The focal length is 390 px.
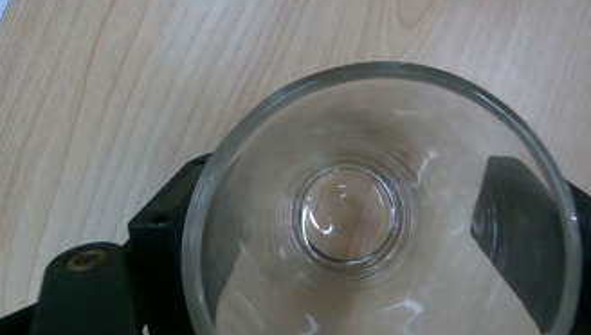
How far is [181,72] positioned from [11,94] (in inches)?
2.98

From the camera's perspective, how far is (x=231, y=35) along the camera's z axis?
0.18 m

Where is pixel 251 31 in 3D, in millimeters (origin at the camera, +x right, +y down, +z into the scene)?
(-20, -61, 177)

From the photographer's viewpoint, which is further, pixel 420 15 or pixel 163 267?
pixel 420 15

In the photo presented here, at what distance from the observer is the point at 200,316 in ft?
0.24

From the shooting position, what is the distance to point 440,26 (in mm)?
171

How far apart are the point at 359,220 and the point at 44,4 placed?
0.562ft

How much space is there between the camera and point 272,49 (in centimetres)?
17.6

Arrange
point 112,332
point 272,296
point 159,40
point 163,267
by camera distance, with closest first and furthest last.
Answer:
point 112,332, point 163,267, point 272,296, point 159,40

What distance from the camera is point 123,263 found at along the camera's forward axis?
70mm

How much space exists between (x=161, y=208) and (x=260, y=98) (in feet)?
0.34

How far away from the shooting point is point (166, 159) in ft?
0.58

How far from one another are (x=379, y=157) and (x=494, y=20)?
3.30 inches

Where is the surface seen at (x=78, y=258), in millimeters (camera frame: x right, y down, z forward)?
(-38, 16, 72)

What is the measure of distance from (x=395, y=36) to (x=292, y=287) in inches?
4.65

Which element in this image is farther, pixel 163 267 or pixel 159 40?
pixel 159 40

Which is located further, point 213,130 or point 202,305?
point 213,130

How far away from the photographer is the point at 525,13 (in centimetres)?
16.9

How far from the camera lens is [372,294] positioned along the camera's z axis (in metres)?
0.16

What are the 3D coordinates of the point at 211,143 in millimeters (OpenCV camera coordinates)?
(-36, -11, 175)

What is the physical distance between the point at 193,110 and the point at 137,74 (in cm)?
3.0

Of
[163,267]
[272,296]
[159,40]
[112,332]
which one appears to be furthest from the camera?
[159,40]

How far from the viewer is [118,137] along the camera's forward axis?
17.8 cm
